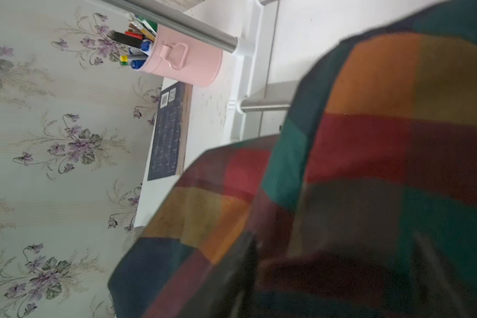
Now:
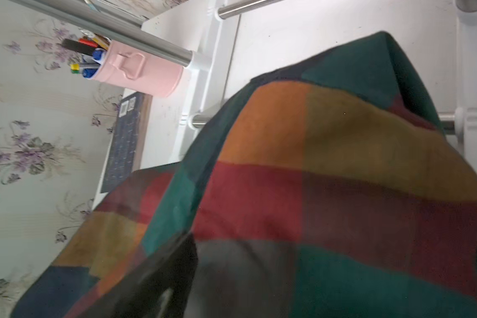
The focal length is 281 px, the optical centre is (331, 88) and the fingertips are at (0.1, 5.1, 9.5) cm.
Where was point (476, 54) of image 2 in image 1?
out of view
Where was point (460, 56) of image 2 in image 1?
out of view
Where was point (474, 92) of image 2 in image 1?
out of view
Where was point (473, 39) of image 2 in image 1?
out of view
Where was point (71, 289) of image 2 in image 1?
[163, 259]
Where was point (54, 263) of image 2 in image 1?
[143, 234]
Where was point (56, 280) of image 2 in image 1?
[147, 250]
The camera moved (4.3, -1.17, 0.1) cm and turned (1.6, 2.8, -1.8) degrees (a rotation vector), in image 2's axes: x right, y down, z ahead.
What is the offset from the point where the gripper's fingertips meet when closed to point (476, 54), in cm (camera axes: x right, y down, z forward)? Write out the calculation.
In image 1: out of view, so can't triangulate
Estimated depth ~ 19.7 cm
Right of the camera ~ 10.2 cm
Down from the camera ~ -2.2 cm
From the fingertips = (right, down, depth) - fingertips = (10.2, -2.2, 19.7) - (0.1, 5.1, 9.5) = (10.1, -7.3, 10.2) cm
Between the fingers? no
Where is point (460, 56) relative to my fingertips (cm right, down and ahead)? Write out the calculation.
In image 1: out of view, so can't triangulate
Estimated depth ~ 20.7 cm
Right of the camera ~ 9.5 cm
Down from the camera ~ -2.1 cm
From the fingertips = (right, down, depth) - fingertips = (9.5, -2.1, 20.7) - (0.1, 5.1, 9.5) = (9.4, -7.2, 11.2) cm
Between the fingers? no
